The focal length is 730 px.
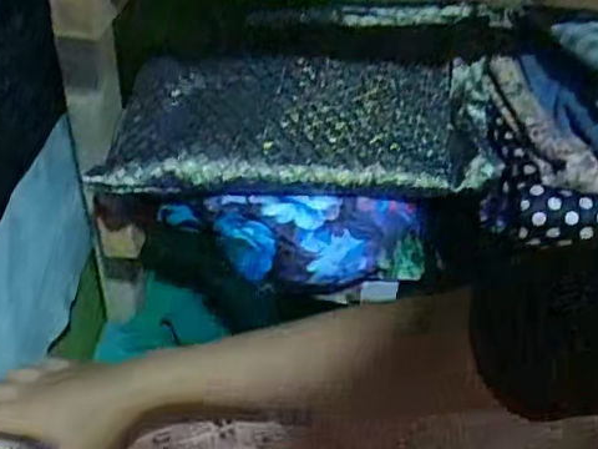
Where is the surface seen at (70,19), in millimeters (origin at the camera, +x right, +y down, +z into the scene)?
(-196, -175, 619)

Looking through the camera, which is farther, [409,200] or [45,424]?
[409,200]

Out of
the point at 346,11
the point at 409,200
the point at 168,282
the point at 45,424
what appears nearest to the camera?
the point at 45,424

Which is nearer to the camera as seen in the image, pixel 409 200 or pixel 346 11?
pixel 409 200

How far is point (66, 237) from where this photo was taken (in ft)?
2.794

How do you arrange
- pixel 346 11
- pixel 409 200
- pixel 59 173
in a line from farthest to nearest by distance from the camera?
pixel 59 173 → pixel 346 11 → pixel 409 200

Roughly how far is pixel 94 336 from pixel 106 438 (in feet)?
1.569

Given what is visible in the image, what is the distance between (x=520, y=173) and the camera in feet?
1.949

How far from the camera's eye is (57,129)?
75.2 cm

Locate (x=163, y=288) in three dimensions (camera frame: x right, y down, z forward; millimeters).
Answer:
(-168, 80, 902)

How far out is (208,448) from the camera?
20.58 inches

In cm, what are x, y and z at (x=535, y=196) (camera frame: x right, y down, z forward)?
(18.0, -2.1, 57.1)

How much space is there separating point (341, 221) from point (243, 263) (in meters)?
0.090

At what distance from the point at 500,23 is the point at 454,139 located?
5.40 inches

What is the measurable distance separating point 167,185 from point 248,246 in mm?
90

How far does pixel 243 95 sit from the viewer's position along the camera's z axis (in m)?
0.664

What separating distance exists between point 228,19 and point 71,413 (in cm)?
36.9

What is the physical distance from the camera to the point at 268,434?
513mm

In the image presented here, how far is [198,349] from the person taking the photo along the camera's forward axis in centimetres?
47.4

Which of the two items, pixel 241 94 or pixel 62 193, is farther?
pixel 62 193

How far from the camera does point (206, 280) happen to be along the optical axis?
91.7 centimetres

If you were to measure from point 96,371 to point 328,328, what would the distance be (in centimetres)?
16.2

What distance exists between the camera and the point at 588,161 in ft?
1.824
